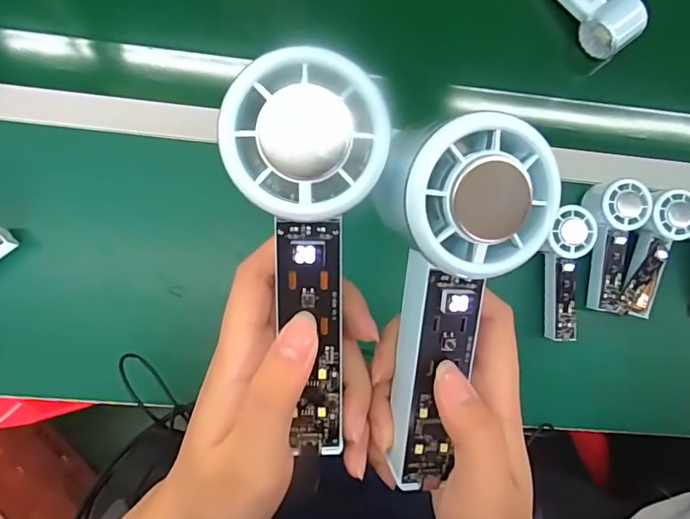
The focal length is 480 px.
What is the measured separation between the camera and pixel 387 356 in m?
0.218

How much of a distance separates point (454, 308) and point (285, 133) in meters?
0.090

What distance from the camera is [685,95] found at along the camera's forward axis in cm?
104.9

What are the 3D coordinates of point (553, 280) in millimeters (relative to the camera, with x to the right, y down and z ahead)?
(238, 24, 539)

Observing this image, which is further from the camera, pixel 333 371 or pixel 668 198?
pixel 668 198

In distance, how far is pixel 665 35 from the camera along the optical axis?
99.1cm

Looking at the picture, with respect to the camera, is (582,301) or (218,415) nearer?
(218,415)

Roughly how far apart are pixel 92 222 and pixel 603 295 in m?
0.633

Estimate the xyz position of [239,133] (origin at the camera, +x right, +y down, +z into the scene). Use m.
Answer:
(-0.036, -0.043, 0.165)

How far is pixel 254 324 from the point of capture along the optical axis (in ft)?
0.651

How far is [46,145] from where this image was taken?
24.59 inches

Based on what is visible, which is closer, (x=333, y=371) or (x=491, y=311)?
(x=333, y=371)

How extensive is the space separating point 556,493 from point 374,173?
66.9cm

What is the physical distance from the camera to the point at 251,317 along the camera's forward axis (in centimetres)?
20.0

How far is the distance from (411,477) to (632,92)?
1.242 m

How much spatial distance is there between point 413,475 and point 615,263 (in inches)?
17.50

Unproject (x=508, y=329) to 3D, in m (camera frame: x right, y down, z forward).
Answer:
(0.073, 0.031, 0.212)

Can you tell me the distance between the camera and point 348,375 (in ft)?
0.708

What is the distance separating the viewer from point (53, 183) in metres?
0.622

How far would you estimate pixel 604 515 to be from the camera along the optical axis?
0.591m

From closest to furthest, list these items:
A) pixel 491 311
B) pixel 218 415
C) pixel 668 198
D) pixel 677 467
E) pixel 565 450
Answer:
pixel 218 415
pixel 491 311
pixel 668 198
pixel 677 467
pixel 565 450

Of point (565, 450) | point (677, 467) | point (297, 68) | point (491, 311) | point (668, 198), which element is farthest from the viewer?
point (565, 450)

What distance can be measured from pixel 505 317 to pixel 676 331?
51.3 centimetres
